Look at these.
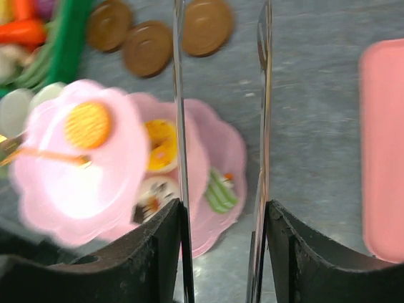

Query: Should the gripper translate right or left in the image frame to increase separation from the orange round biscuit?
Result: Right
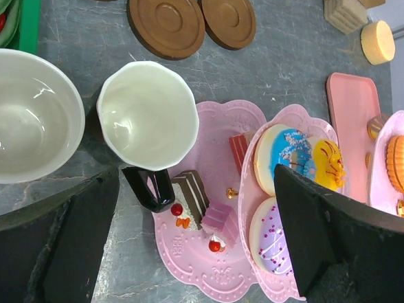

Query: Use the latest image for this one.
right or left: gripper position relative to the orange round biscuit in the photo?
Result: Left
